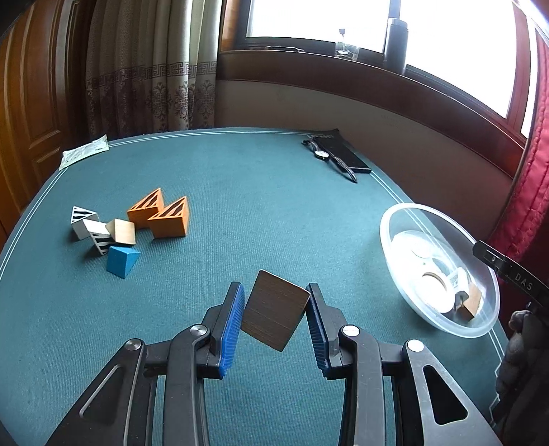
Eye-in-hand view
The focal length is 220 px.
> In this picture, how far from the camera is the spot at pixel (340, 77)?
49.5 centimeters or so.
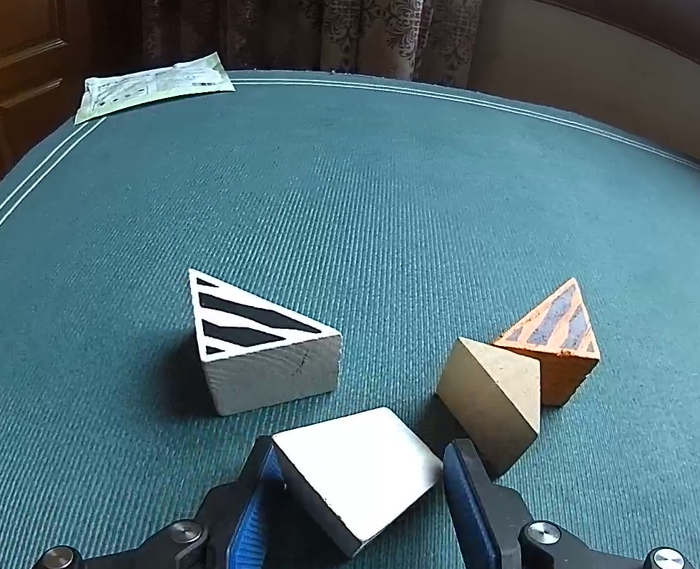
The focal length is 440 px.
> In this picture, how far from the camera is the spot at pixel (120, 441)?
12.3 centimeters or so.
